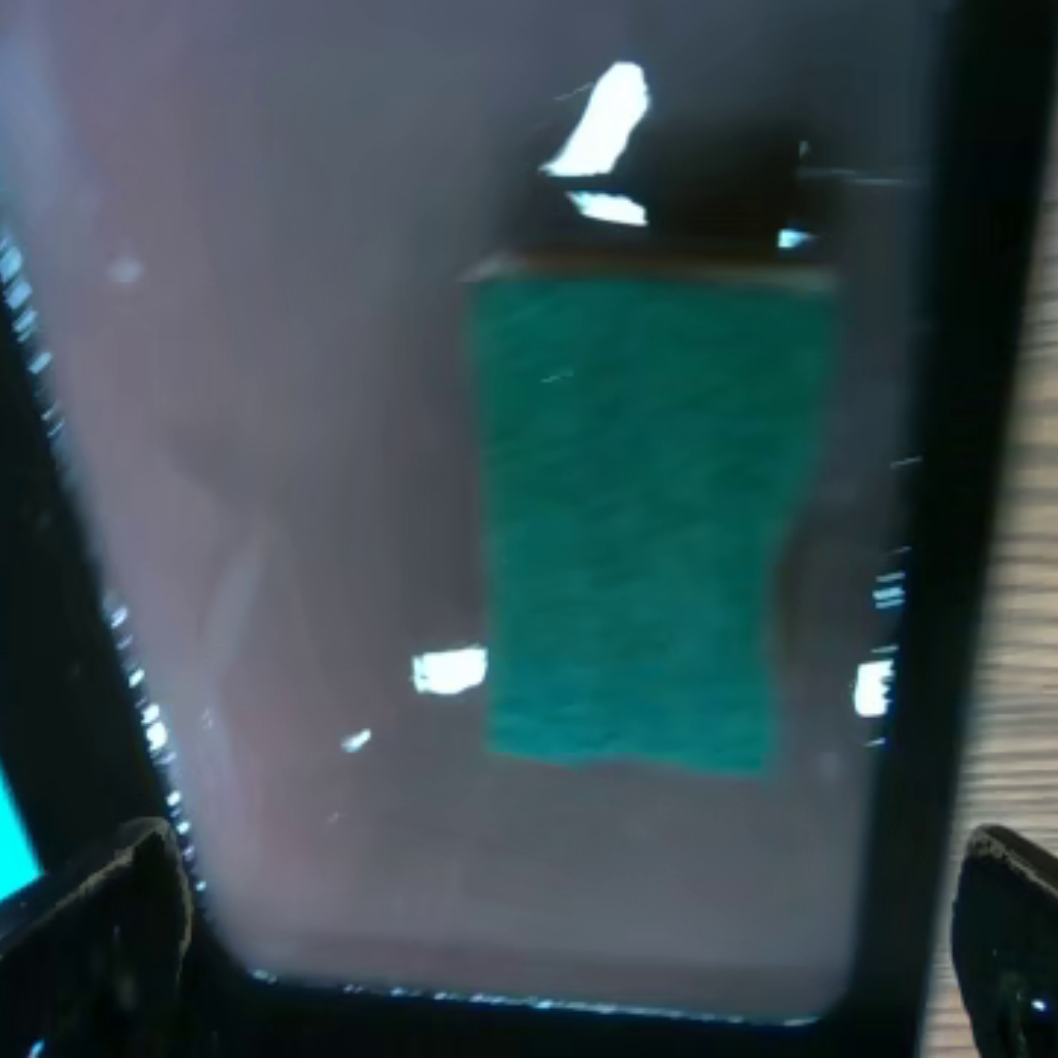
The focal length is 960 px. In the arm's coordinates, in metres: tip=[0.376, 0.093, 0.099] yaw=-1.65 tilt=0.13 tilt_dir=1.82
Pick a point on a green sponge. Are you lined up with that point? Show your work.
Green sponge: at (648, 371)
Spot straight below the gripper: (632, 465)
Offset right in the image ≈ 0.002 m
Offset up in the image ≈ 0.019 m
Image right, in the arm's axes = (cos(yaw), sin(yaw)) = (cos(-1.65), sin(-1.65)) = (-0.079, -0.997)
Image up, in the arm's axes = (-sin(yaw), cos(yaw)) = (0.997, -0.079)
Move = offset right * image right + offset up * image up = 0.002 * (-0.079, -0.997) + 0.019 * (0.997, -0.079) = (0.019, -0.003) m
Target = tip + move = (0.376, 0.093) + (0.019, -0.003) = (0.395, 0.090) m
Distance to move = sqrt(0.019^2 + (-0.003)^2) = 0.019 m
Lined up (within 0.02 m)? 0.019 < 0.02, so yes
